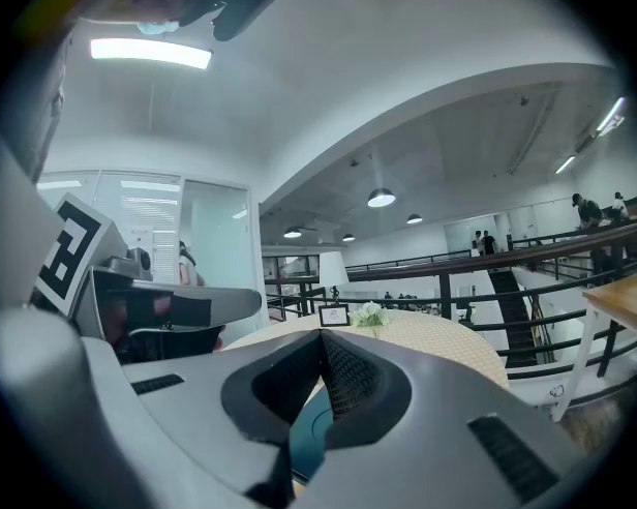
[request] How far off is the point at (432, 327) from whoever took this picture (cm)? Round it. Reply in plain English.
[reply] Looking through the camera, the point at (432, 327) is about 51 cm away.
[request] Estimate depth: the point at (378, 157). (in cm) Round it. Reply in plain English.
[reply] The distance between the lens and the point at (378, 157) is 278 cm.
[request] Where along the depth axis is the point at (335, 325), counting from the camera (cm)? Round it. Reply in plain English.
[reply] Along the camera's viewing axis, the point at (335, 325) is 73 cm out.
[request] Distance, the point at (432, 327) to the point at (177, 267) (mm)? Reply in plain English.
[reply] The direct distance between the point at (432, 327) and the point at (177, 267) works out to 2230 mm.
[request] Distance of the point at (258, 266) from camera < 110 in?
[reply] Yep
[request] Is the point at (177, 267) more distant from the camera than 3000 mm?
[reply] Nope
